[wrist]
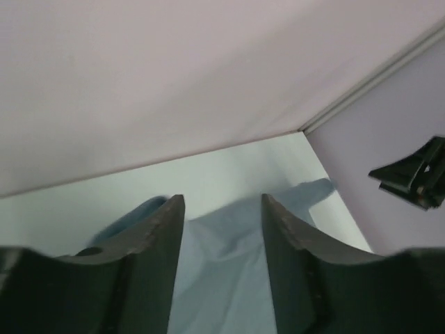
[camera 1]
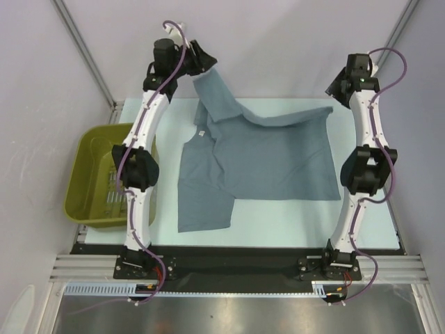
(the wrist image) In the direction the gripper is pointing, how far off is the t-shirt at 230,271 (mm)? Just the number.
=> 91
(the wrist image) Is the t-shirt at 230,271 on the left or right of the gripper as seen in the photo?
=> right
